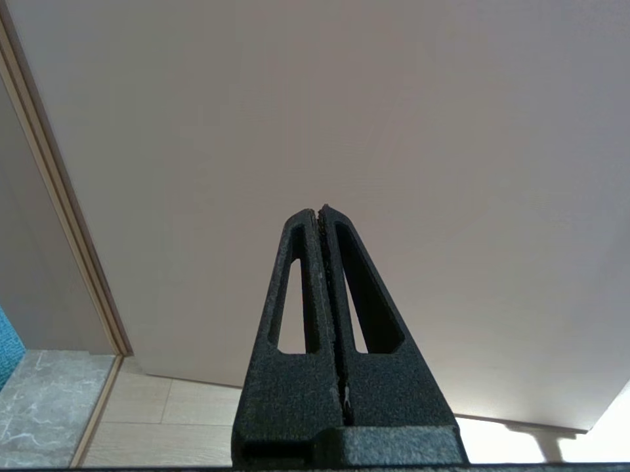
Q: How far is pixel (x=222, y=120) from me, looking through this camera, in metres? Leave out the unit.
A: 0.568
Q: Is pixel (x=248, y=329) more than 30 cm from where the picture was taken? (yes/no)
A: Yes.
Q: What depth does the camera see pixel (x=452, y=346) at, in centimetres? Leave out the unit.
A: 77.0
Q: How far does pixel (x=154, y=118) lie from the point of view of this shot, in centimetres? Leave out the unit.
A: 57.6
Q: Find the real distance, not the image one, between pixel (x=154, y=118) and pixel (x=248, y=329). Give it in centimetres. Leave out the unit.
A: 41.9
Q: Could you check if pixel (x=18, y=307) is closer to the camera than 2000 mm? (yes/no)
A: Yes.
